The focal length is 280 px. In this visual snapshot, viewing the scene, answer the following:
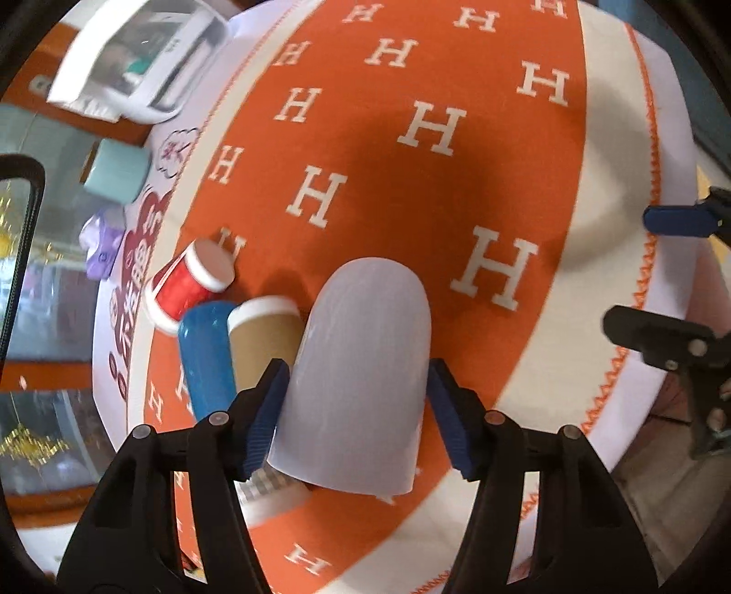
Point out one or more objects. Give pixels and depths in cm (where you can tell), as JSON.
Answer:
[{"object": "checked cup", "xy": [270, 498], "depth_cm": 16.0}, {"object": "white appliance", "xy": [142, 60]}, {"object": "blue cup", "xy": [206, 361], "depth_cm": 19.3}, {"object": "frosted white plastic cup", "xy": [361, 375], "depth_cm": 9.7}, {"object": "brown paper cup", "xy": [265, 347], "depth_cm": 16.7}, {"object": "red cup", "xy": [192, 283], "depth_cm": 21.3}]

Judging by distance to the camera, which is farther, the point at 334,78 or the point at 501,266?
the point at 334,78

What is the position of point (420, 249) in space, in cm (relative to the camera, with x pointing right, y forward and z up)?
(4.2, 19.1, 2.7)

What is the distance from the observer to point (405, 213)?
197mm

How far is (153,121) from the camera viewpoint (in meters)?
0.382

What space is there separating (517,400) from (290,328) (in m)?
0.162

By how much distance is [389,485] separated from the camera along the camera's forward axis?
82mm

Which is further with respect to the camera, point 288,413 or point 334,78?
point 334,78

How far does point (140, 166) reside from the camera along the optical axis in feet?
1.257

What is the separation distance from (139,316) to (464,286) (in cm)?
46.4

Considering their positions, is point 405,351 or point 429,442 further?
point 429,442

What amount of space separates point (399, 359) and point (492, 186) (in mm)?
144

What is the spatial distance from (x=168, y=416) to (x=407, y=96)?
486mm

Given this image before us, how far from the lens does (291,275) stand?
231mm

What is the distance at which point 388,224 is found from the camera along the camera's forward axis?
0.202 metres

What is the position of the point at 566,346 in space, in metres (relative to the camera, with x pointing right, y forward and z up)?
(0.136, 0.145, -0.038)

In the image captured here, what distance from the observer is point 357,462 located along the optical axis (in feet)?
0.271

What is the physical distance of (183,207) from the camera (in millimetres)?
316
